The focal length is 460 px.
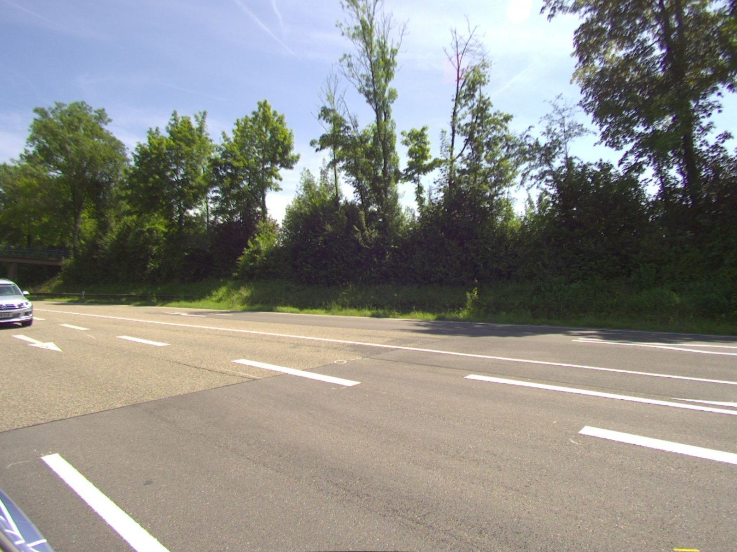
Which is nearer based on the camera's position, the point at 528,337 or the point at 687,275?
the point at 528,337

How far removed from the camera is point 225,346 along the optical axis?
33.9 feet

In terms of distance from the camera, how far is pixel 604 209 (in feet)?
62.5

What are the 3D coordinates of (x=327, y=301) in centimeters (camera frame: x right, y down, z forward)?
(-229, 139, 2535)

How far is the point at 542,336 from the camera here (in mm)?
11672

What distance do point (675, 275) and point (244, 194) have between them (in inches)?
1081

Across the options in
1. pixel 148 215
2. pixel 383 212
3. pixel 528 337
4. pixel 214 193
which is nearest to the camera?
pixel 528 337

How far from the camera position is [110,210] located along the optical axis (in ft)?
171

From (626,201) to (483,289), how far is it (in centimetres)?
658

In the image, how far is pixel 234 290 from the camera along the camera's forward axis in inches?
1267

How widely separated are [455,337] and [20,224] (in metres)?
65.5

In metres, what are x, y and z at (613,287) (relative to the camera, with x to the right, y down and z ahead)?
(9.07, 0.40, 17.14)

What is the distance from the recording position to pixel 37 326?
16612 millimetres

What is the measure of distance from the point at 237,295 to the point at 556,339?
24.3 metres

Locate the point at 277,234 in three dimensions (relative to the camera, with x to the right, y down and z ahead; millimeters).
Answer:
(-7404, -3243, 37048)

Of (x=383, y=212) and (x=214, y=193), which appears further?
(x=214, y=193)

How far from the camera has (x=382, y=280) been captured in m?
24.6

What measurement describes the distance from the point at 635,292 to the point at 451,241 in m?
8.04

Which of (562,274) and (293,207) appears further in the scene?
(293,207)

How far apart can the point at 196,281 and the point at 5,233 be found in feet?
161

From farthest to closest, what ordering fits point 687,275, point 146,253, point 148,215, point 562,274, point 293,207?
point 146,253 → point 148,215 → point 293,207 → point 562,274 → point 687,275

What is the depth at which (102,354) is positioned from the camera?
940cm

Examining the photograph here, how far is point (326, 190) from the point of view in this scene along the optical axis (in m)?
32.9
